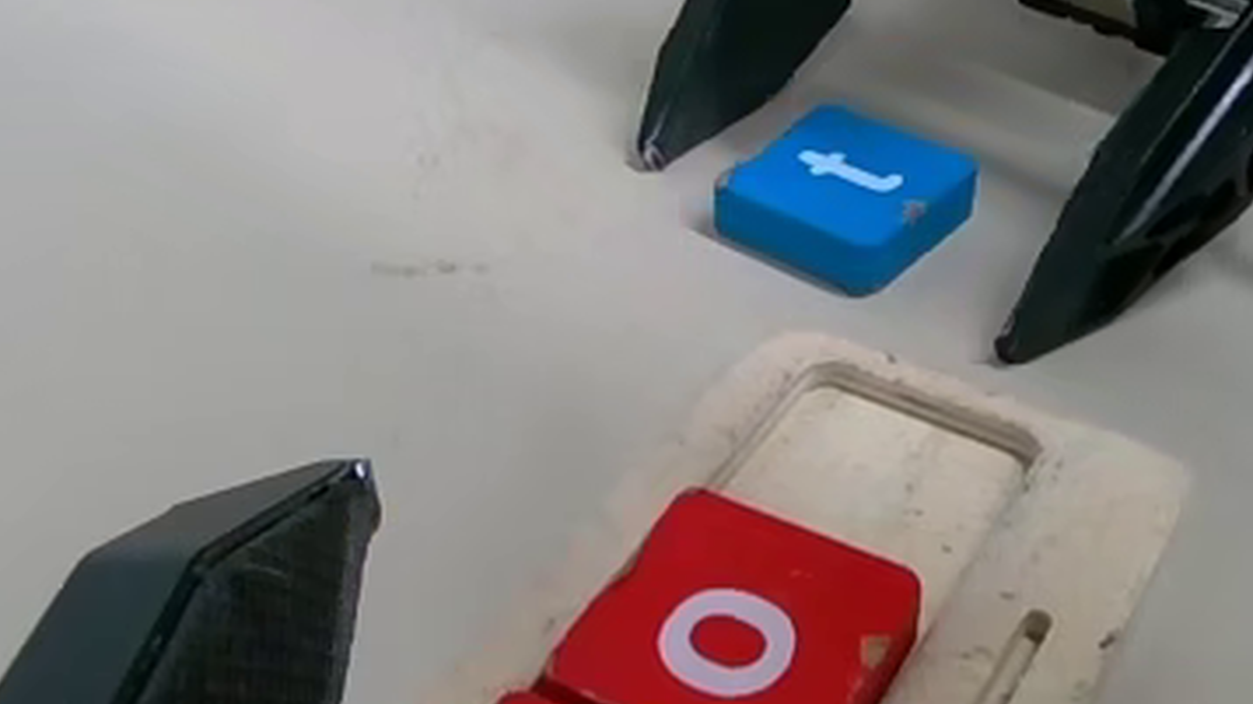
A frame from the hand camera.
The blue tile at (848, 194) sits 8.2in from the camera.
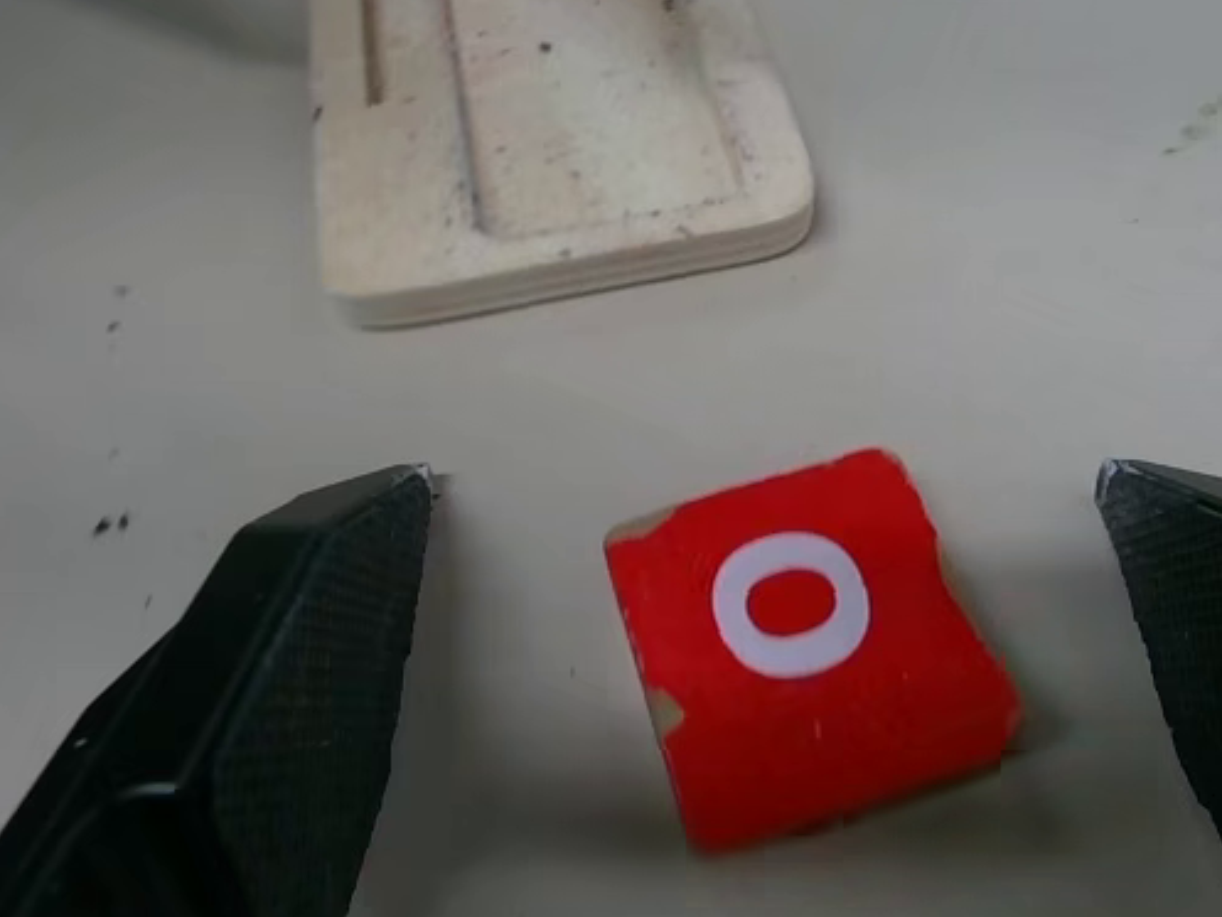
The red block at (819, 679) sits 3.3in from the camera.
